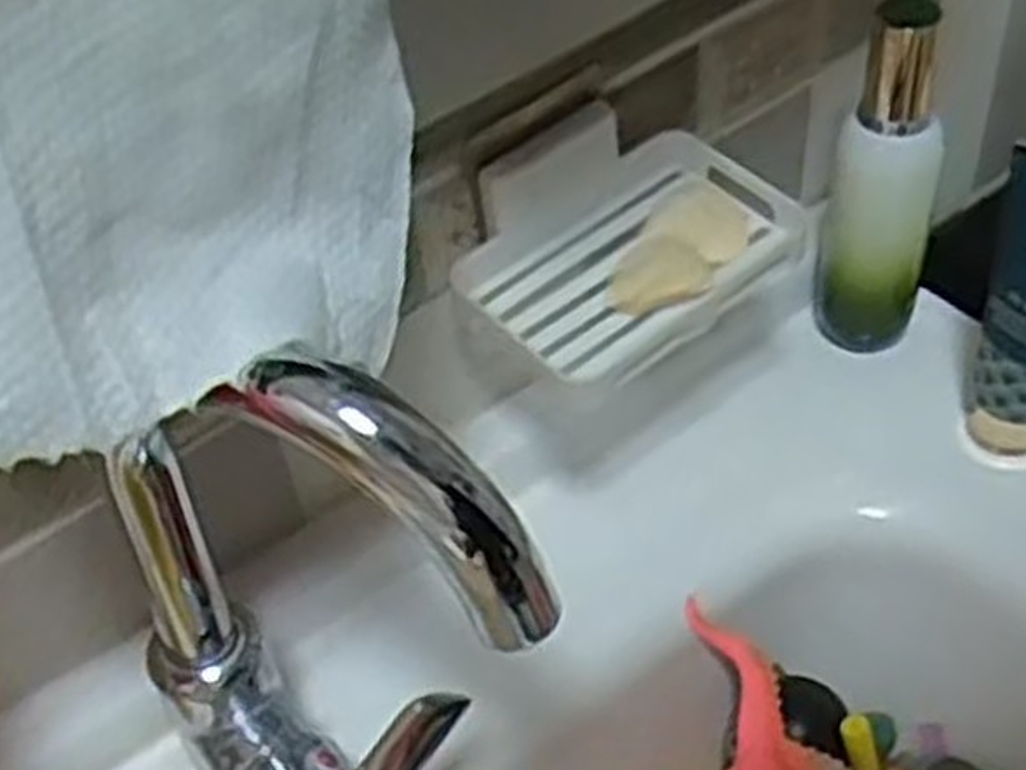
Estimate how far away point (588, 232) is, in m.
0.52
